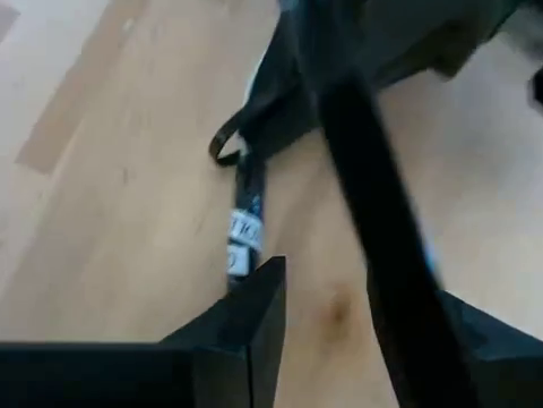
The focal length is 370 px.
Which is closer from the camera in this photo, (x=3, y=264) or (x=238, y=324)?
(x=238, y=324)

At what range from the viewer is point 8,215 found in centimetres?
13.8

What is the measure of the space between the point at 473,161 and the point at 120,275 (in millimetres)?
148

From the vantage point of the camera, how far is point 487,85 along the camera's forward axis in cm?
15.8

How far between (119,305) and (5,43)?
0.115m

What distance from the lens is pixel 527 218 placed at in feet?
0.482

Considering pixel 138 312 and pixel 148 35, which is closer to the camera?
pixel 138 312

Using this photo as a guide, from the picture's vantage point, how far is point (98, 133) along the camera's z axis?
14.6 centimetres

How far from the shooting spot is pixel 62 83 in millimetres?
149

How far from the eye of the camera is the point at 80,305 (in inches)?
5.23

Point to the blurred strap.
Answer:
[364,215]

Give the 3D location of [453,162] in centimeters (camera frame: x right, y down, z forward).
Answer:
(7.6, -1.7, 15.0)

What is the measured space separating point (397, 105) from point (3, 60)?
16.2 centimetres

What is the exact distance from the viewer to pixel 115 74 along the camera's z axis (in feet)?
0.494

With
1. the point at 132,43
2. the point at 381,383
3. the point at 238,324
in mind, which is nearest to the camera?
the point at 238,324

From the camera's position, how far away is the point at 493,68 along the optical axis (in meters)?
0.160

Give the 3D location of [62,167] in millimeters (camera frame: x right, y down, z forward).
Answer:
(-80, -14, 142)

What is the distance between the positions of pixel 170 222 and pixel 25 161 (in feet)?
0.198
